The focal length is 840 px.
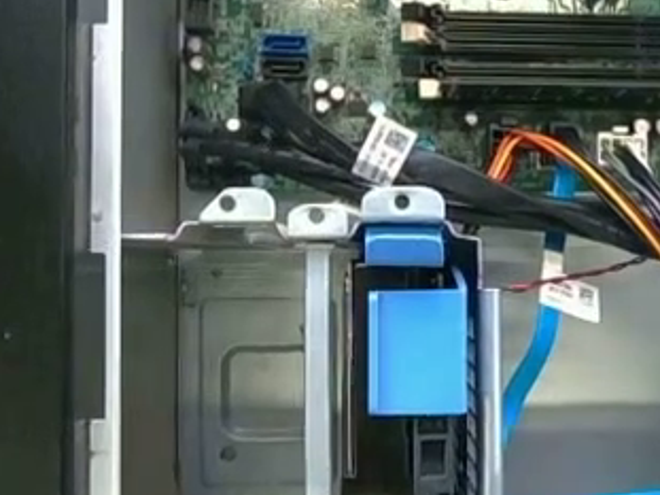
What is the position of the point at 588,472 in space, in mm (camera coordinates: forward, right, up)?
(331, 105, -91)

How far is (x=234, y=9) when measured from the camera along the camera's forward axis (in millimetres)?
322

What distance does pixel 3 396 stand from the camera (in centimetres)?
16.5

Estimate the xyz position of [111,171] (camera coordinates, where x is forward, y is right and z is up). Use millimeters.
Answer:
(172, -42, 15)

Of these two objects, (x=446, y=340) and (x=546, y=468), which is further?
(x=546, y=468)

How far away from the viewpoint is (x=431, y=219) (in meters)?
0.177

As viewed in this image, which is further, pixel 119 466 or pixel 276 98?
pixel 276 98

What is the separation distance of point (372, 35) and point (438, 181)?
9.2 cm

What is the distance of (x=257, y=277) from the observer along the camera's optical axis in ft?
1.102

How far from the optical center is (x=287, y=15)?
320 mm

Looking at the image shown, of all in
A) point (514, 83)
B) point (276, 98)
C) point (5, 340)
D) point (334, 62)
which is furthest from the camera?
point (334, 62)

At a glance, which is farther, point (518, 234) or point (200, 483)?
point (200, 483)

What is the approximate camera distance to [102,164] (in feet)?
0.562

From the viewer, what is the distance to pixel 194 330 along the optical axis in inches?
13.26

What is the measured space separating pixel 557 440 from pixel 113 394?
21.4cm

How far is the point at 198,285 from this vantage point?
1.105 ft

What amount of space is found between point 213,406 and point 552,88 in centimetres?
17.7

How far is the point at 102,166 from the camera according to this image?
0.171 m

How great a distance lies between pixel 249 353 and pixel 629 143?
0.165 metres

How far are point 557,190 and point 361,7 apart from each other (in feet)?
0.341

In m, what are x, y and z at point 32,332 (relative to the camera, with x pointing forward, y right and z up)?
(0.164, -0.054, -0.016)

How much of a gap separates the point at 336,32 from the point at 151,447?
161mm

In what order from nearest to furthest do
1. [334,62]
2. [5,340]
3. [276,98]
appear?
[5,340], [276,98], [334,62]
